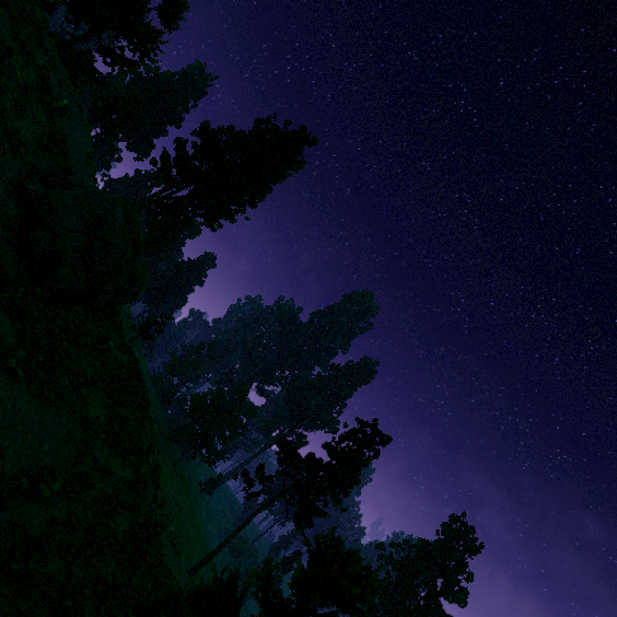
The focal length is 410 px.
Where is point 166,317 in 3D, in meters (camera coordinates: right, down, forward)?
(-10.76, 0.76, 29.22)

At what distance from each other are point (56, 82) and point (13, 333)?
11.0 m

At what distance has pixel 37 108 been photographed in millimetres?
12562

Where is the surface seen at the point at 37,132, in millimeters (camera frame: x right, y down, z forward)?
(-8679, -5531, 12439)

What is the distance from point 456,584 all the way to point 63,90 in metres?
74.7

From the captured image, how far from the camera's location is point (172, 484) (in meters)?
43.6

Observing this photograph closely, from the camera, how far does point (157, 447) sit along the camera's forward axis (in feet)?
57.0

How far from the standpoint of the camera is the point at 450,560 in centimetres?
6236

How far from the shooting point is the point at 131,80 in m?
68.3

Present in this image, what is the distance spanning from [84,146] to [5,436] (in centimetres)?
1320

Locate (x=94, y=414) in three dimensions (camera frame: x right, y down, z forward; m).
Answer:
(-7.27, 3.61, 12.79)

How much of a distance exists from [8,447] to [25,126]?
9421 mm

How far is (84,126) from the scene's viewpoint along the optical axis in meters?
17.7

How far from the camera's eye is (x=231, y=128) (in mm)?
60255

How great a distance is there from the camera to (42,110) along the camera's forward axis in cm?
1288

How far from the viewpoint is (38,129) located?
41.1ft
